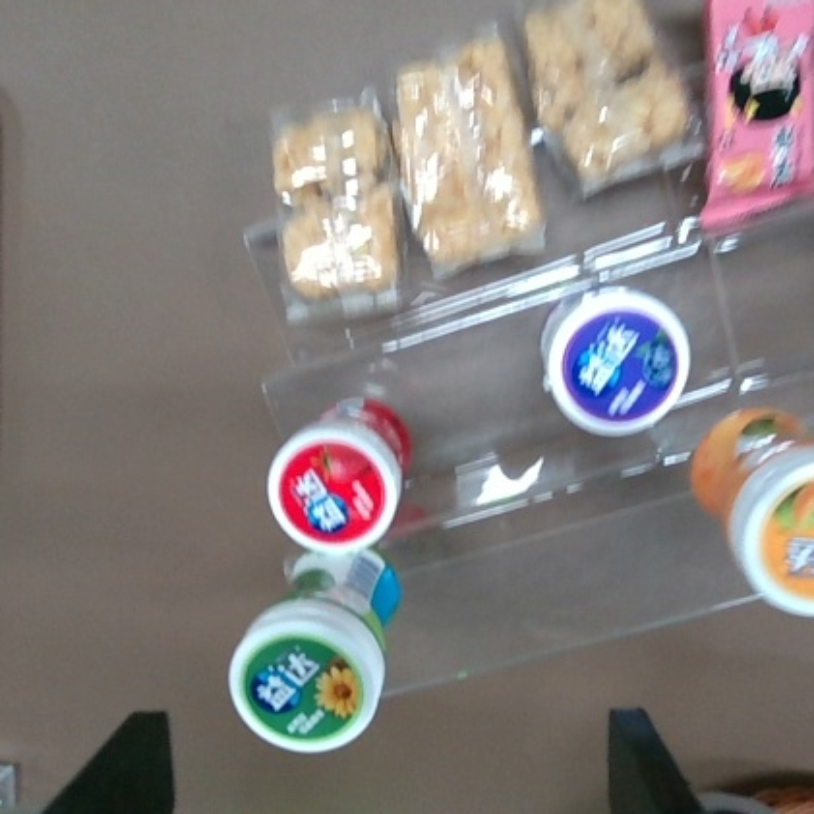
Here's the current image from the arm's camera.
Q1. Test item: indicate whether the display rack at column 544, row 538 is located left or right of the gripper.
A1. Right

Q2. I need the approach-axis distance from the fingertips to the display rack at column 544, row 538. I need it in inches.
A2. 13.1 inches

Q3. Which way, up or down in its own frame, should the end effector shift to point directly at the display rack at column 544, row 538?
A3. Down

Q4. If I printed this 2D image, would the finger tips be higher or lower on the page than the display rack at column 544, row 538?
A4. Lower

